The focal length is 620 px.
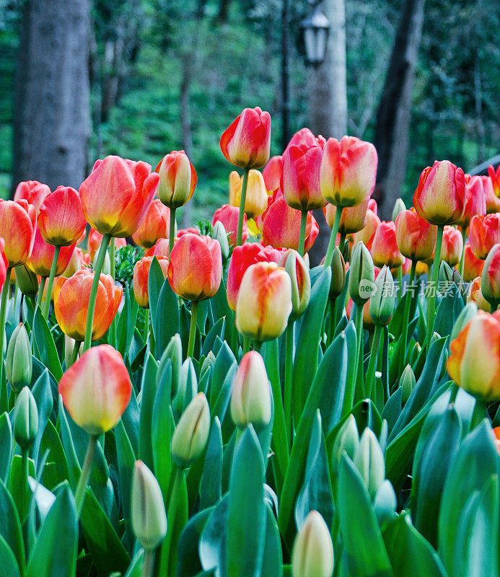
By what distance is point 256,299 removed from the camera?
20.8 inches

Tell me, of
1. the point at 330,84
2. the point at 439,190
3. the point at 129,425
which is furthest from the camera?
the point at 330,84

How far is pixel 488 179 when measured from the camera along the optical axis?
1325mm

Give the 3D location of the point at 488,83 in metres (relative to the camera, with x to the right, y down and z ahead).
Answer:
(5.45, -4.70, 14.09)

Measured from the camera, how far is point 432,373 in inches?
29.0

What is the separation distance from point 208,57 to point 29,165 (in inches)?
496

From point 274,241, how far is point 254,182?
0.27 metres

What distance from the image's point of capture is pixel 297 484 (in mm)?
573

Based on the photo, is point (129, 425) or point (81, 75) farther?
point (81, 75)

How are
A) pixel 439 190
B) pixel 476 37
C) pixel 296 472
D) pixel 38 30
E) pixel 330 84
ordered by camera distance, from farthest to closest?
pixel 476 37 > pixel 330 84 > pixel 38 30 > pixel 439 190 > pixel 296 472

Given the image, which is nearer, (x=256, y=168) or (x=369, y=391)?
(x=369, y=391)

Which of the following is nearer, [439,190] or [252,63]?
[439,190]

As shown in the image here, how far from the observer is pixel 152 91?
17875mm

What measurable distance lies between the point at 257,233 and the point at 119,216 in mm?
657

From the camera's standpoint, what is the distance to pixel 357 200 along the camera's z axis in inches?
29.2

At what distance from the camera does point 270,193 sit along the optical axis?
1.25 meters

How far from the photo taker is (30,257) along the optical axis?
88 centimetres

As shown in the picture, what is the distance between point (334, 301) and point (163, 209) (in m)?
0.38

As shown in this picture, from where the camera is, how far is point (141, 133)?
1622 centimetres

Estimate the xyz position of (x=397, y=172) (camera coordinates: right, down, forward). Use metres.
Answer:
(1.55, -1.22, 6.47)

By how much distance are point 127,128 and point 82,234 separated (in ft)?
53.6

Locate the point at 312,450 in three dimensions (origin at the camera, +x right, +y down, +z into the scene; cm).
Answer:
(5, 14, 54)

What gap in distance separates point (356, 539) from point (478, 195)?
793 millimetres
